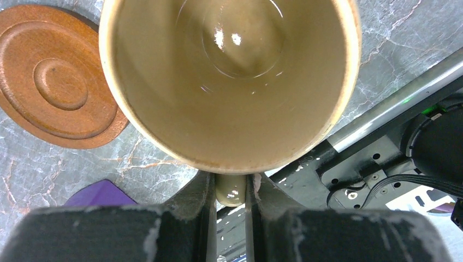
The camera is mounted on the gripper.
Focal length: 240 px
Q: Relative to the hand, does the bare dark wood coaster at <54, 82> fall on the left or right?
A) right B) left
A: B
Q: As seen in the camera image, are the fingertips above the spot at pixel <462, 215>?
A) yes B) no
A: A
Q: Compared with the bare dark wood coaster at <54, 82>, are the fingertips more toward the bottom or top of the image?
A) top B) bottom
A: B
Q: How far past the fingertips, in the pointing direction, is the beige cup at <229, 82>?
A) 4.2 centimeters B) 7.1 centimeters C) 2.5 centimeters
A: A
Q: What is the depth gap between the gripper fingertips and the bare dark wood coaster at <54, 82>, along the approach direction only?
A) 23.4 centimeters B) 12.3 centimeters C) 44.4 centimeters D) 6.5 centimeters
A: D
